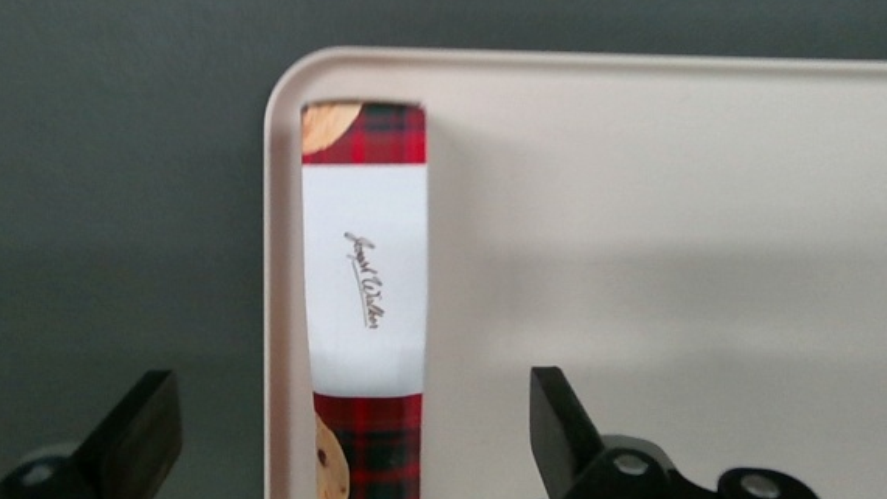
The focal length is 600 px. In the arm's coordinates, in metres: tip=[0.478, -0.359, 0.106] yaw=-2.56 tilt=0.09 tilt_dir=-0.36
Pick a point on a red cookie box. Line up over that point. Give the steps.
Red cookie box: pixel (367, 325)
Going straight down, the gripper lands at: (356, 346)
Gap right in the image ~ 0.003 m
Gap up in the image ~ 0.006 m
Image right, in the arm's axes = (cos(yaw), sin(yaw)) = (cos(-2.56), sin(-2.56)) = (-0.836, -0.549)
Image up, in the arm's axes = (-sin(yaw), cos(yaw)) = (0.549, -0.836)
Move = gap right * image right + gap up * image up = 0.003 * (-0.836, -0.549) + 0.006 * (0.549, -0.836) = (0.001, -0.007) m
Target = tip + move = (0.478, -0.359) + (0.001, -0.007) = (0.479, -0.366) m
Length of the move = sqrt(0.001**2 + (-0.007)**2) = 0.007 m
Lined up to begin with (within 0.02 m)? 0.007 < 0.02, so yes
